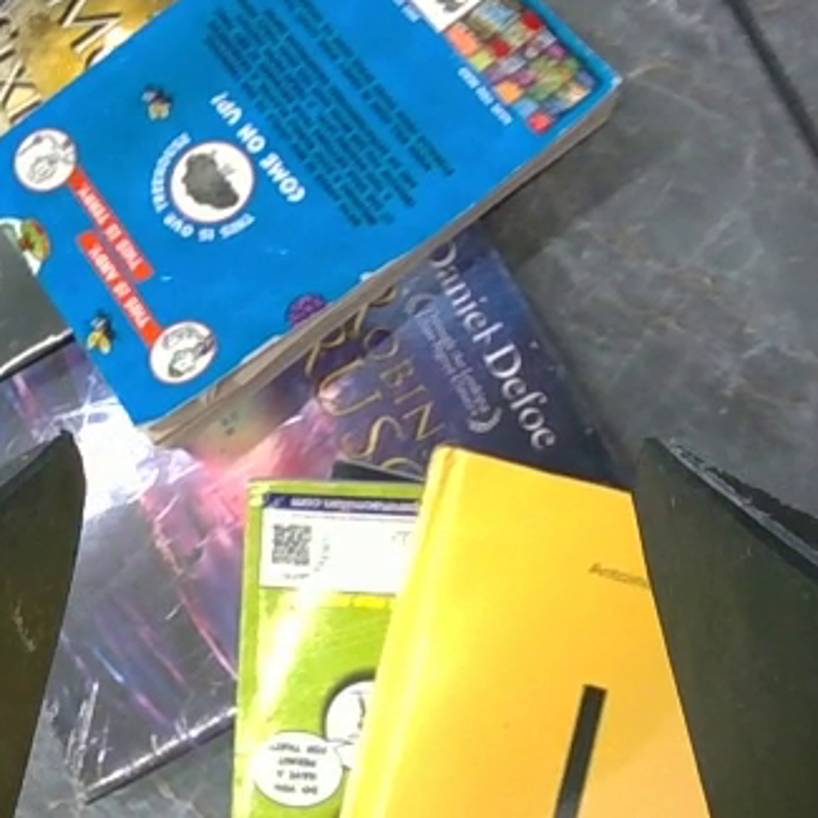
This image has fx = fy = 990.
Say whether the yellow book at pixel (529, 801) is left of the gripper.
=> no
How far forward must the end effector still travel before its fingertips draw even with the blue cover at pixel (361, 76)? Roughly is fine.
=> Around 211 mm to go.
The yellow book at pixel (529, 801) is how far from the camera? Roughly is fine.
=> 264 mm.
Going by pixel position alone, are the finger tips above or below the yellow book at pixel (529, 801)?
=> In the image, the finger tips are above the yellow book at pixel (529, 801).
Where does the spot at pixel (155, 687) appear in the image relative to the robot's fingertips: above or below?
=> In the image, the spot at pixel (155, 687) is below the robot's fingertips.
